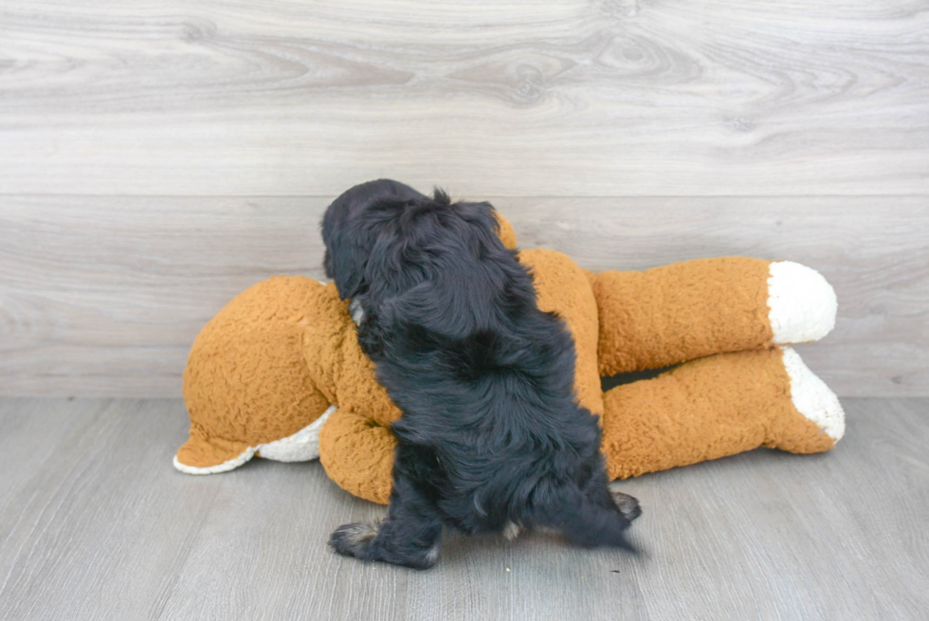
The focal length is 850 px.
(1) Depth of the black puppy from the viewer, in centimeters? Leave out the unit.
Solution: 62.5
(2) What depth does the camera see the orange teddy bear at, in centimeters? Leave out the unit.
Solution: 79.3
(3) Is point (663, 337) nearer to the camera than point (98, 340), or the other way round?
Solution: point (663, 337)
